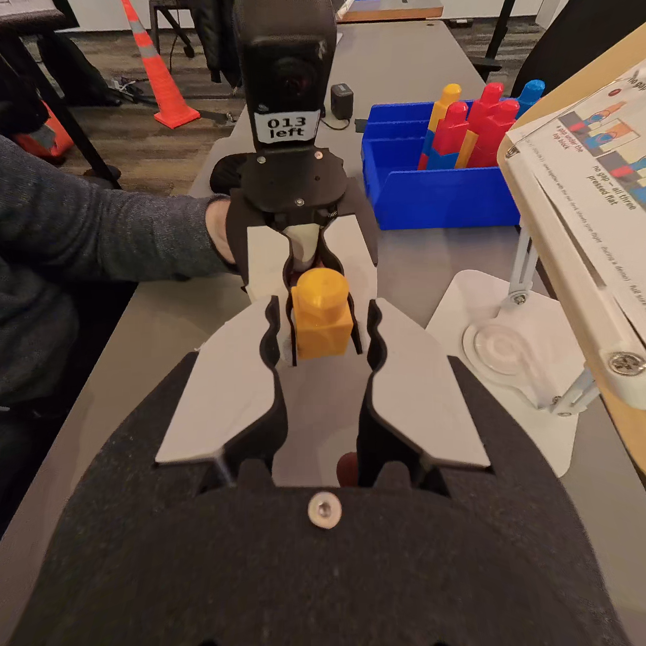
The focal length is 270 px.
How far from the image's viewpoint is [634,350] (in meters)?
0.124

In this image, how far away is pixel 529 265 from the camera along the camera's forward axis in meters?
0.297

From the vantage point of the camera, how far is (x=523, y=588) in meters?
0.041

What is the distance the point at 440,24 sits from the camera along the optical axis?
1.253 m

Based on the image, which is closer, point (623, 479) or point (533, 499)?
point (533, 499)

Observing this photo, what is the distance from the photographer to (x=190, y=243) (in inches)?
12.69

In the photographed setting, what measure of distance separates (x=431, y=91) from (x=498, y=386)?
0.968 meters

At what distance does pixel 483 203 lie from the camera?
396 millimetres

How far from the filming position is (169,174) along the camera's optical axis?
1927 millimetres

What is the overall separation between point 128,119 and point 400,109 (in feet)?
10.167

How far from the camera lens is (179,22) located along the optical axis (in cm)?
360.6

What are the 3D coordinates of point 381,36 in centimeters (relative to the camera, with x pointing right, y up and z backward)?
(25.4, 124.1, -117.3)

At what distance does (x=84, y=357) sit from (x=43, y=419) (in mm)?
85

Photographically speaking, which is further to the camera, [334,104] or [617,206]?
[334,104]

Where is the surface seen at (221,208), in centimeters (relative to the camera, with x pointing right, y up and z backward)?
(-10.7, 12.1, -28.7)

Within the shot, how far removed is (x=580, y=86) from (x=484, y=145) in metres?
0.207

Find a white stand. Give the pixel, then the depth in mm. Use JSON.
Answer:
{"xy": [496, 349], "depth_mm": 311}

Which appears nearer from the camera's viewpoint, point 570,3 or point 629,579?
point 629,579
